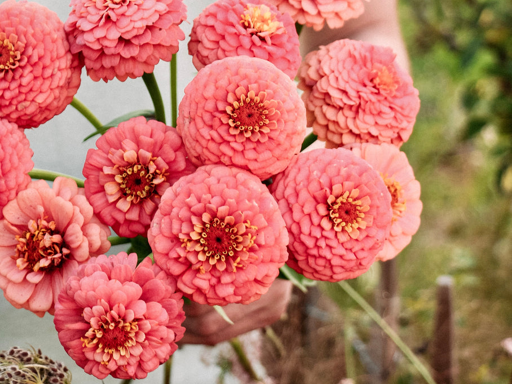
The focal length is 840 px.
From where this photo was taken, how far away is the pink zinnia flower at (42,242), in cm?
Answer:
I'd estimate 42 cm.
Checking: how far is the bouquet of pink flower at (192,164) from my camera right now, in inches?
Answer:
17 in or so.
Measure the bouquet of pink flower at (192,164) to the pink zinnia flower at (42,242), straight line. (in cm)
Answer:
About 9 cm.
